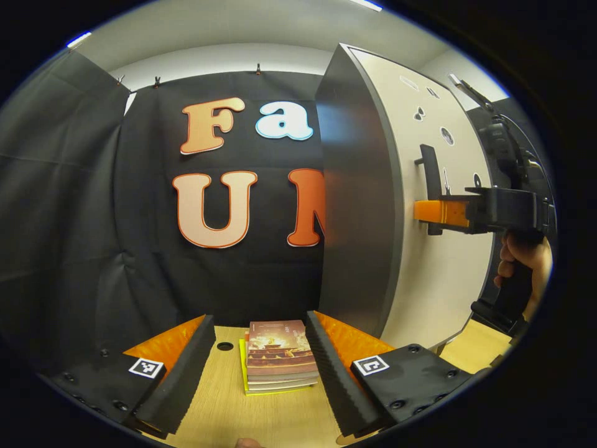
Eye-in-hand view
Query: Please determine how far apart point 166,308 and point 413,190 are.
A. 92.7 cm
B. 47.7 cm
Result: A.
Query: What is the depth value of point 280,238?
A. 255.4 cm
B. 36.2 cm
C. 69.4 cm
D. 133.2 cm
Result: C.
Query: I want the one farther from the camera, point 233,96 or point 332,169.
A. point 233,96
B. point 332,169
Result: A.
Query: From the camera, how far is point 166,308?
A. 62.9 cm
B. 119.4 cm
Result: A.
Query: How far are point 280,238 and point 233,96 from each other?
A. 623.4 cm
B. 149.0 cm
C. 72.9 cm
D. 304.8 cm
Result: C.
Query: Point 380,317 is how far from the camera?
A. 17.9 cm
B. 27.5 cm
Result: B.
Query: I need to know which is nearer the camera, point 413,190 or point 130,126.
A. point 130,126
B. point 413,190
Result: B.
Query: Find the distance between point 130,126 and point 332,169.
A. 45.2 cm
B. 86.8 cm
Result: B.
